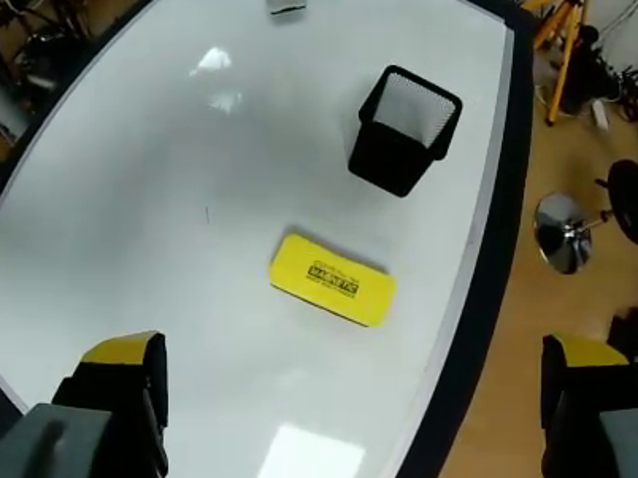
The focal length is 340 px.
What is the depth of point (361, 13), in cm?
46.1
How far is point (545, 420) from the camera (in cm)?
7.6
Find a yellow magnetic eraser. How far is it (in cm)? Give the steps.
Position in the image: (330, 281)
Edges: (275, 256), (388, 306)
Size in pixels = sqrt((388 - 275)^2 + (306 - 256)^2) = 124 px
Actual size ≈ 10.9 cm
Depth = focal length * actual size / size in pixels = 340 * 10.9 / 124 = 29.9 cm
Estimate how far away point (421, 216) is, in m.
0.35
